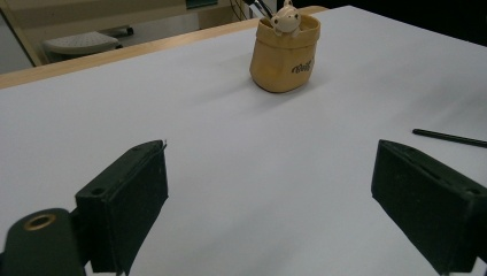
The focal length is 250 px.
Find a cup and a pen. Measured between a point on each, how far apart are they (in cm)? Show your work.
Cup: pixel (284, 54), depth: about 29.0 cm
Pen: pixel (448, 138), depth: about 26.5 cm
Difference in the image plane: about 19.8 cm
Depth difference = 29.0 - 26.5 = 2.5 cm
Distance = sqrt(difference in the image plane^2 + depth difference^2) = sqrt(19.8^2 + 2.5^2) = 20.0 cm
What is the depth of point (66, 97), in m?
0.309
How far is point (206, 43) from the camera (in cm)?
44.1
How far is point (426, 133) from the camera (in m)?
0.269
